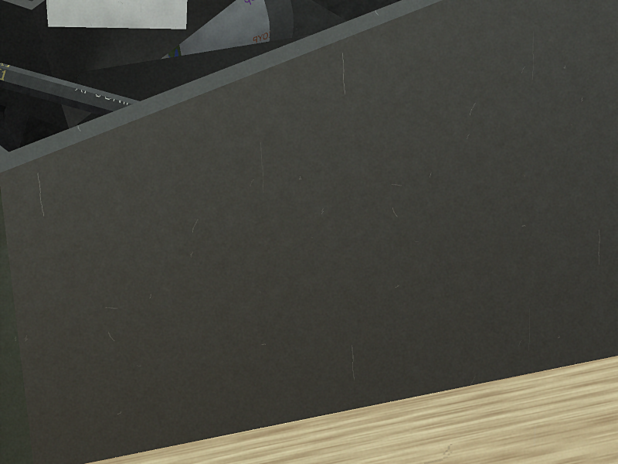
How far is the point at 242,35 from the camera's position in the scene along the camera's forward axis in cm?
126.7

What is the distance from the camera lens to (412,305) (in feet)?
3.127

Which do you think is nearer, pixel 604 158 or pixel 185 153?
pixel 185 153

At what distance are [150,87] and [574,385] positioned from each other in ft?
1.691

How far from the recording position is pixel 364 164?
2.970ft

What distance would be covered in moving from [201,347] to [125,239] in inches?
2.48

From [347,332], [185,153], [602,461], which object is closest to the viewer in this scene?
[602,461]

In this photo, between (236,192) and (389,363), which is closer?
(236,192)

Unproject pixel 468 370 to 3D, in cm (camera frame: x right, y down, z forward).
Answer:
(6.3, 5.4, 99.0)

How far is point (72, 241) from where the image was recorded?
32.93 inches

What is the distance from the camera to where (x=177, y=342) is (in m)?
0.886

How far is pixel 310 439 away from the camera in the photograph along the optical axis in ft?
1.924

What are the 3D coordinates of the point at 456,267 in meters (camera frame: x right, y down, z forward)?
(0.056, 0.014, 0.960)

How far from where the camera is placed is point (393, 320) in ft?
3.118

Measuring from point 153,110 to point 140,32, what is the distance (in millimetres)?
308

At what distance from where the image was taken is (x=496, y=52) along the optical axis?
0.923 metres

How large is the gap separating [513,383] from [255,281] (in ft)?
0.993

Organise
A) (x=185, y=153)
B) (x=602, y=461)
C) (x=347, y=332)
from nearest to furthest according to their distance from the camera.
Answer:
1. (x=602, y=461)
2. (x=185, y=153)
3. (x=347, y=332)

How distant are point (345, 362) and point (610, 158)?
0.450ft

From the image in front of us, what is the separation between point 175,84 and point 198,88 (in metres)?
0.244

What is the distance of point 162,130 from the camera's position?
840 millimetres

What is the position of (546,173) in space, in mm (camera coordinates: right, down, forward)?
(91, -22, 968)
